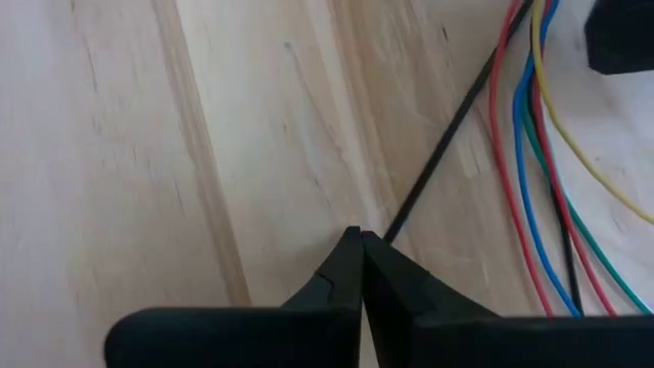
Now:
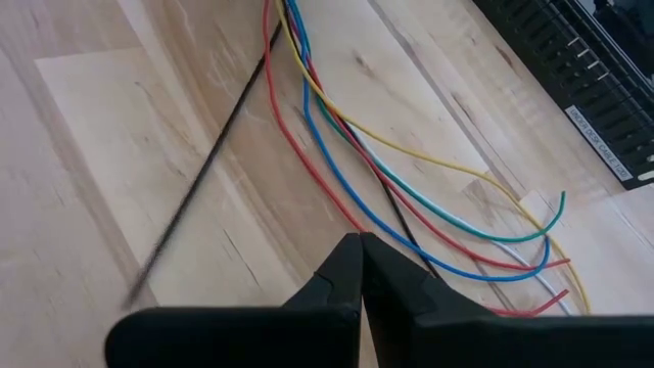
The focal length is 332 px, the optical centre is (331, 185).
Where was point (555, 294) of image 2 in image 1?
out of view
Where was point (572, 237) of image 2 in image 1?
out of view
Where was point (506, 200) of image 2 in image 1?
out of view
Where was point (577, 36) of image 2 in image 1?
out of view
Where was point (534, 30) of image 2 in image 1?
out of view
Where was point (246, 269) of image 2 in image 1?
hidden
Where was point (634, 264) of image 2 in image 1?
out of view
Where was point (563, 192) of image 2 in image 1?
out of view
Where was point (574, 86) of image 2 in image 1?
out of view
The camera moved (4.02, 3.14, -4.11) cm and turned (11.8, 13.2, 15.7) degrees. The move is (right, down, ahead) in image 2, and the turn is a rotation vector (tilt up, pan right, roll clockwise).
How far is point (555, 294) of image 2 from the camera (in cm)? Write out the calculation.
Same point in image 1: out of view, so can't triangulate
Depth ≈ 21.1 cm
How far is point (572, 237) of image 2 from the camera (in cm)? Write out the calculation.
Same point in image 1: out of view, so can't triangulate
Depth ≈ 24.7 cm
